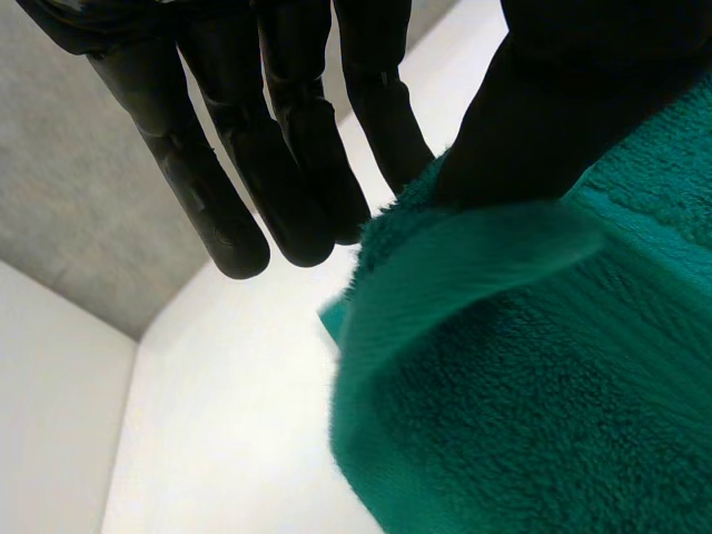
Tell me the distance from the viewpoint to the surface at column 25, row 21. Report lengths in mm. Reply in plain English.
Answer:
The distance between the lens and the surface at column 25, row 21 is 498 mm.
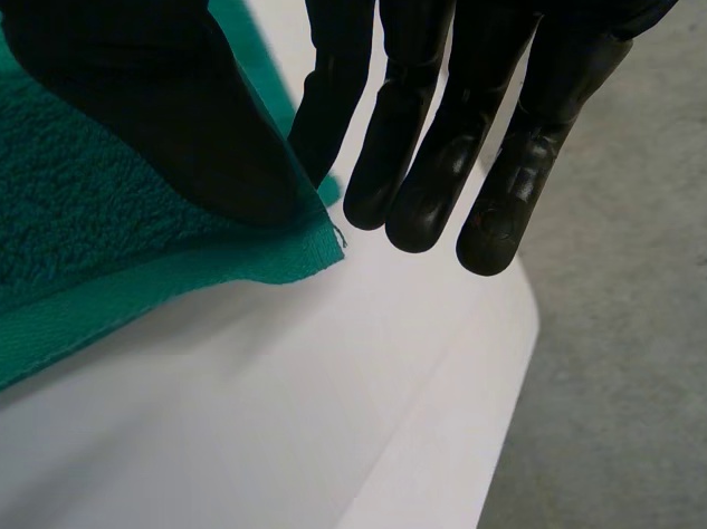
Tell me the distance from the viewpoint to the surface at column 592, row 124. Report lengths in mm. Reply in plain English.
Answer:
The distance between the lens and the surface at column 592, row 124 is 544 mm.
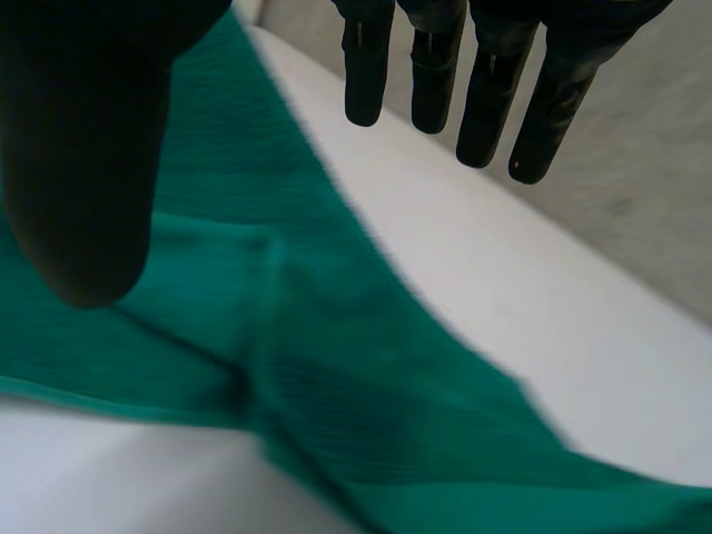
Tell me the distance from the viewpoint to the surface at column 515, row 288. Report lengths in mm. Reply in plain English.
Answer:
The distance between the lens and the surface at column 515, row 288 is 464 mm.
